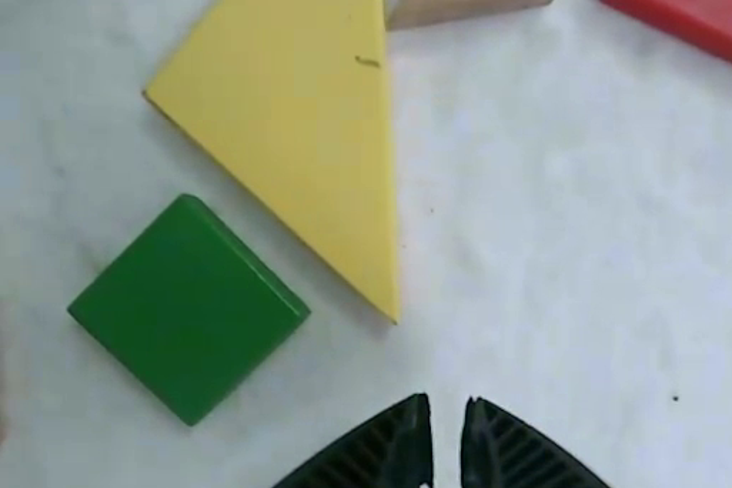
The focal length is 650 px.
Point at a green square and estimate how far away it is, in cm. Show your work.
Position in the image: (189, 310)
Edges: (126, 248), (249, 371)
Span in pixels = √((249 − 126)² + (371 − 248)²) = 174 px
Actual span ≈ 3.5 cm
Distance = focal length × actual span ÷ span in pixels = 650 × 3.5 ÷ 174 = 13.1 cm
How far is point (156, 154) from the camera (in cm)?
13.4
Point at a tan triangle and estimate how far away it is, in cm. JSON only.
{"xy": [427, 7], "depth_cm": 12.3}
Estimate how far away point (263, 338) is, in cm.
13.4
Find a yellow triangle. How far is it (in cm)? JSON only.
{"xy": [277, 82], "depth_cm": 12.6}
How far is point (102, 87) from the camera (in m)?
0.13
